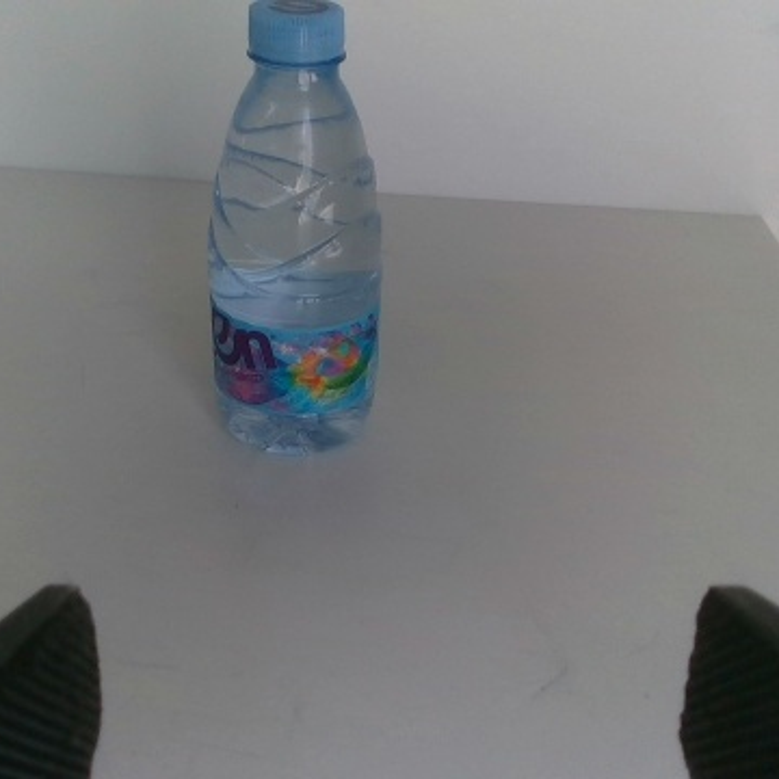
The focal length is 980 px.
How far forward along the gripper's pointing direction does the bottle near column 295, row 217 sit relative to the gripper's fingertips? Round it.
24cm
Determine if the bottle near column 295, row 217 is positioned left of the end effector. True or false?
true
